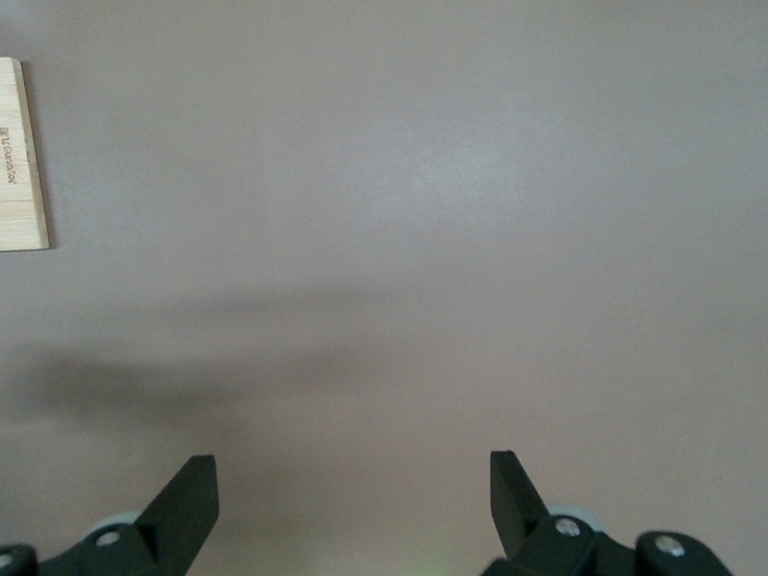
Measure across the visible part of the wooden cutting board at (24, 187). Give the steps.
Actual size: about 20.6 cm
Edge pixels: (24, 88), (24, 249)
Size in the image = 249 - 88 = 161 px
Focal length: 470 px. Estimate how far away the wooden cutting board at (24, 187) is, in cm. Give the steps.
Distance from the camera = focal length * actual size / size in the image = 470 * 20.6 / 161 = 60.1 cm
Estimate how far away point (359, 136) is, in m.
0.61
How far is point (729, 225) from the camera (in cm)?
62.8
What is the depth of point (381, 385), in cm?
65.3
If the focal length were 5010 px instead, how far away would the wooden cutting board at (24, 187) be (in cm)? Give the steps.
Distance from the camera = focal length * actual size / size in the image = 5010 * 20.6 / 161 = 641.0 cm
